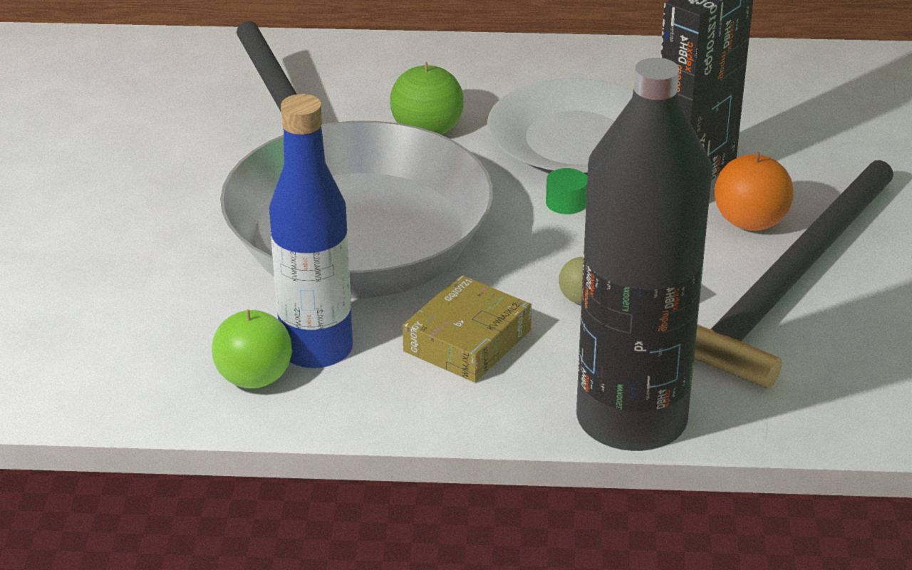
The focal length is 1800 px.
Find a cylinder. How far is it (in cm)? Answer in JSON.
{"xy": [566, 191], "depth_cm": 162.3}
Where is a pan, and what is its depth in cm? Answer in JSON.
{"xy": [381, 185], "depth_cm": 167.0}
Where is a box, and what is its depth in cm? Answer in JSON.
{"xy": [710, 68], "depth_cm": 159.2}
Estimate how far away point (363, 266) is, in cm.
156.9
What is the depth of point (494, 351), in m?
1.456
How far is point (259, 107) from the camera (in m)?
1.790
